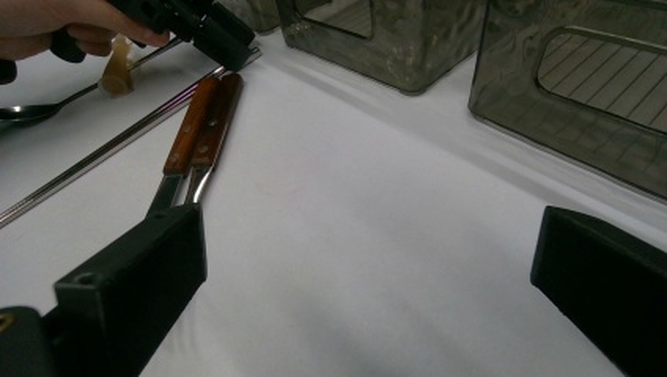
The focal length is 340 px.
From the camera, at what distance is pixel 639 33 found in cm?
12.8

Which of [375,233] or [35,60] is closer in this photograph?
[375,233]

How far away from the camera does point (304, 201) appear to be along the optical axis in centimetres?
18.4

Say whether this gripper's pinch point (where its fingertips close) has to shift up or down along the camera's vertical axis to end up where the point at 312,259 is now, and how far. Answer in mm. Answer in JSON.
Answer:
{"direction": "down", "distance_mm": 27}

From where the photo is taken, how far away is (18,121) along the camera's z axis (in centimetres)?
29.9

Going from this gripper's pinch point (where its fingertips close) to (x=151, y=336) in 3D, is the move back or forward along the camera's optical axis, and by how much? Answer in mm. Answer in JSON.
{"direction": "back", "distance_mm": 44}

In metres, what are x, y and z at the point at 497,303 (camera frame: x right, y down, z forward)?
(0.065, 0.046, 0.134)

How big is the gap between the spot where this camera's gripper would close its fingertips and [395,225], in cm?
5.8

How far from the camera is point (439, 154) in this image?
7.48 inches

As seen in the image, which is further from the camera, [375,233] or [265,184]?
[265,184]

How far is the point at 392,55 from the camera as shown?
21.8cm

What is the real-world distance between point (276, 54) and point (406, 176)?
18.2 centimetres

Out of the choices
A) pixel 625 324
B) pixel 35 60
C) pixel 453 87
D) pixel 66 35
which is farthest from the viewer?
pixel 35 60

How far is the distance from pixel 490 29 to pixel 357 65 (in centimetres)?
9.9

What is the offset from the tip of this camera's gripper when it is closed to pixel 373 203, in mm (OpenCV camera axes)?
(12, 1, 64)

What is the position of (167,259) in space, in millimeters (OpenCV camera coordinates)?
(-35, 15, 73)

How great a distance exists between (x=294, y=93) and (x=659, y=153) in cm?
20.7

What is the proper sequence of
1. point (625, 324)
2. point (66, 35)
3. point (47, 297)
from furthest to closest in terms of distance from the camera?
point (66, 35) > point (47, 297) > point (625, 324)

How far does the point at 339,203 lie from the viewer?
180 millimetres

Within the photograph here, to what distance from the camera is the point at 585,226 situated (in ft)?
0.245

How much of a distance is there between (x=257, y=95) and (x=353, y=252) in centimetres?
15.7

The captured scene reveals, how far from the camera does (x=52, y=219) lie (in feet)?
0.686

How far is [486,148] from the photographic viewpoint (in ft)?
0.614

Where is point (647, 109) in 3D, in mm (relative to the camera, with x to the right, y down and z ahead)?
(173, -44, 187)

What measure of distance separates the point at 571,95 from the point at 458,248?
13.1cm

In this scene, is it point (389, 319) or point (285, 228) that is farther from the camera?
point (285, 228)

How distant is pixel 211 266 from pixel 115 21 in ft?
0.637
